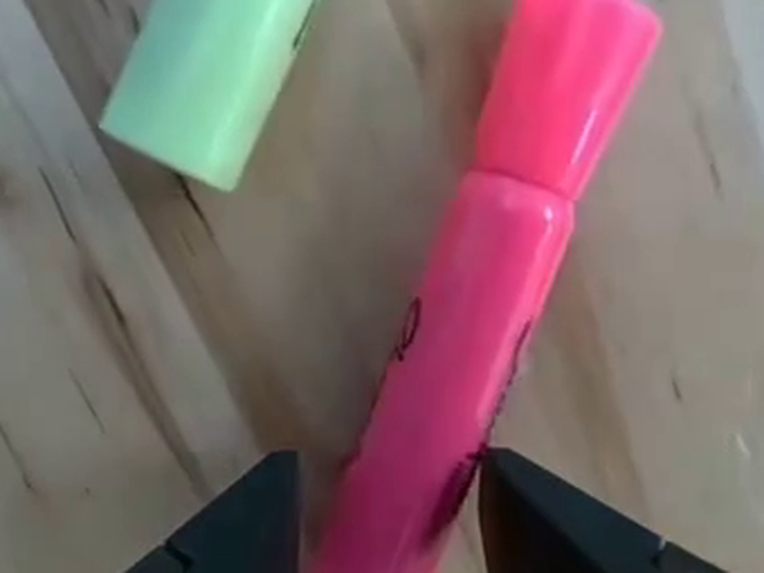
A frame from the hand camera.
### If columns are counted from the image's right edge, is the green marker located at <212, 57>'s column number minus the pink marker located at <580, 39>'s positive or negative?
Positive

### If the pink marker located at <580, 39> tows the green marker located at <212, 57> behind it, which way is the pair heading in the image, left or right?
Right

